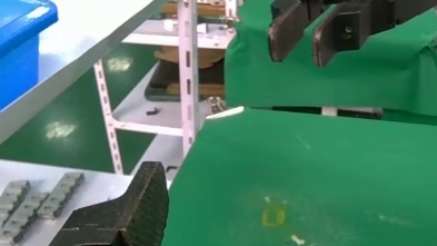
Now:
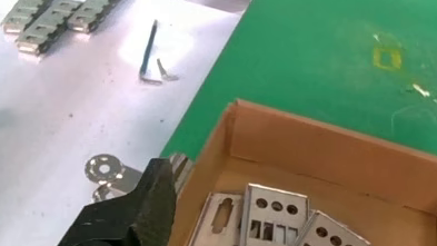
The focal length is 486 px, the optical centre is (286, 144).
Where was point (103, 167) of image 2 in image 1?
out of view
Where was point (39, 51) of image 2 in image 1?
[14, 242]
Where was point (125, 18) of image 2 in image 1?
[83, 200]
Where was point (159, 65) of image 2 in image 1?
hidden
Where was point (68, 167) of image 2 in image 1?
out of view
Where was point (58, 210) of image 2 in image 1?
out of view
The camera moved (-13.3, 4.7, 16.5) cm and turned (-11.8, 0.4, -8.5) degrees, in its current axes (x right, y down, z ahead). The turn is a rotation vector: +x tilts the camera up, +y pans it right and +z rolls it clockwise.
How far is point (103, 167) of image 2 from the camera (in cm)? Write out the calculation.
In image 1: out of view, so can't triangulate
Depth by eye ≈ 34.4 cm
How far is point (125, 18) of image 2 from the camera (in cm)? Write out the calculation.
In image 1: (83, 200)
Lens distortion: small
Corrected for the turn = (83, 200) rotated by (11.8, -0.4, 8.5) degrees = (80, 69)
Shift in y = 69 - 18 = 51 px
Pixels from centre = 69 - 144 = -75 px
Depth = (focal length × move down - pixels from centre × move ahead) / shift = (486 × 4.7 - (-75) × 16.5) / 51 = (2284.2 - (-1237.5)) / 51 = 3521.7 / 51 = 69.1 cm
